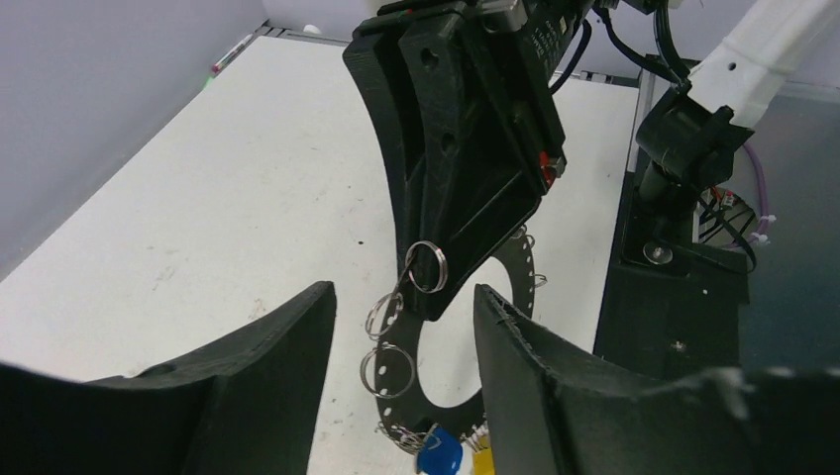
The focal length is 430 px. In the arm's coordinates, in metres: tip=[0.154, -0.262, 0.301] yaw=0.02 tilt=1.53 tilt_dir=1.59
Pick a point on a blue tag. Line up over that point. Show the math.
Blue tag: at (442, 452)
Spot straight below the gripper: (415, 353)
Offset right in the image ≈ 0.009 m
Offset up in the image ≈ -0.032 m
Image right, in the arm's axes = (cos(yaw), sin(yaw)) = (cos(0.02), sin(0.02)) = (1.000, 0.020)
Image up, in the arm's axes = (-sin(yaw), cos(yaw)) = (-0.020, 1.000)
Move = offset right × image right + offset up × image up = 0.009 × (1.000, 0.020) + (-0.032) × (-0.020, 1.000) = (0.010, -0.032) m
Goal = tip + move = (0.154, -0.262) + (0.010, -0.032) = (0.164, -0.294) m
Length of the move = √(0.010² + (-0.032)²) = 0.034 m
Already lined up (within 0.02 m)? 0.034 ≥ 0.02, so no
